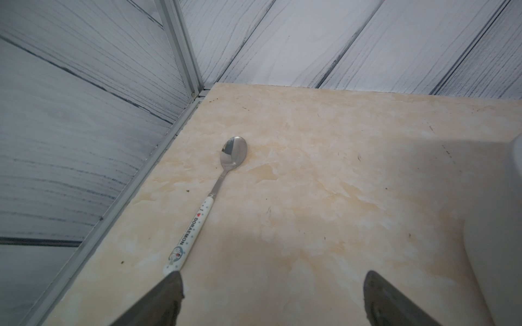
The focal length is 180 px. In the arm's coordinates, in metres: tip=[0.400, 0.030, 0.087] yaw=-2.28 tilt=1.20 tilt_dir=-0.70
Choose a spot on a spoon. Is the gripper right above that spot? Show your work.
Spoon: at (232, 156)
Where the gripper would land: (268, 301)
Error right in the image ≈ -0.046 m
Error up in the image ≈ 0.149 m
Image right, in the arm's axes = (cos(yaw), sin(yaw)) = (cos(-2.28), sin(-2.28)) = (-0.651, -0.759)
Image up, in the arm's axes = (-sin(yaw), cos(yaw)) = (0.759, -0.651)
Move = error right × image right + error up × image up = -0.046 × (-0.651, -0.759) + 0.149 × (0.759, -0.651) = (0.143, -0.062) m
Target = tip + move = (0.400, 0.030) + (0.143, -0.062) = (0.543, -0.032) m
Length of the move = √(0.143² + (-0.062)²) = 0.156 m
Lined up (within 0.02 m)? 0.156 ≥ 0.02, so no
